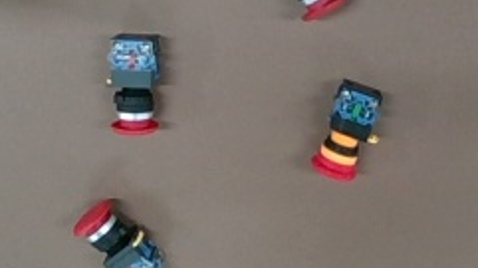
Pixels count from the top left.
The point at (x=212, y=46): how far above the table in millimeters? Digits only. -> 0
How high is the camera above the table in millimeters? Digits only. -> 611
